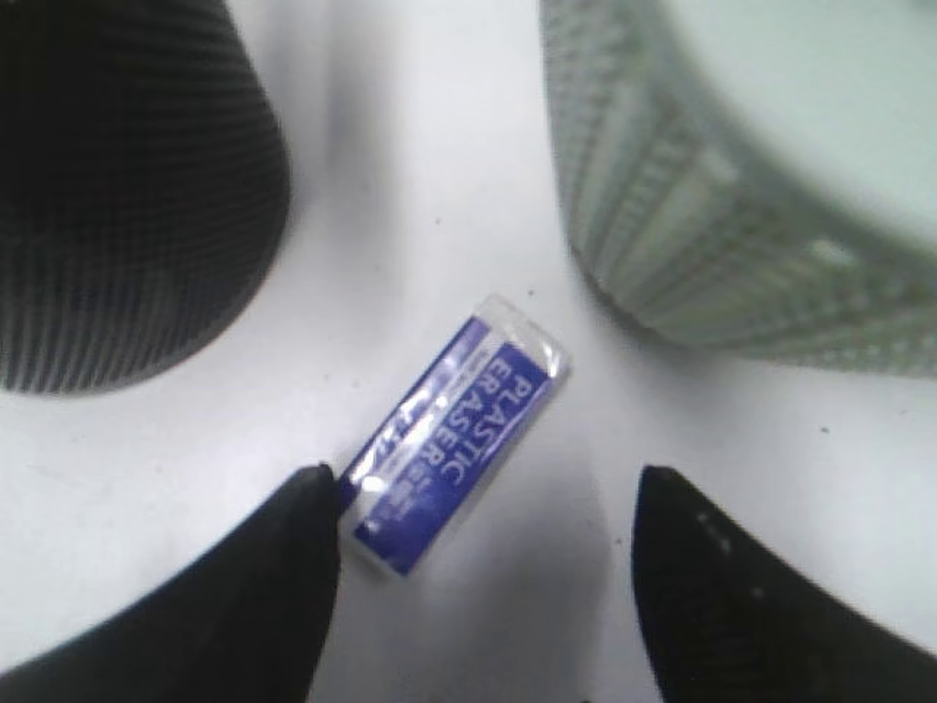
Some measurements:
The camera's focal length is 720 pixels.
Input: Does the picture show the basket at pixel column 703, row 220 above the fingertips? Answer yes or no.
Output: Yes.
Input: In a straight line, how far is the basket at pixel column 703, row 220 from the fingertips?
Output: Estimated at 7.2 cm.
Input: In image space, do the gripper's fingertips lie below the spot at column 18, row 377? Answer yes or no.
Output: Yes.
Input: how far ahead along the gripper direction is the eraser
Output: 1.5 cm more.
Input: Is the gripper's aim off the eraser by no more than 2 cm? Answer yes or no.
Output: yes
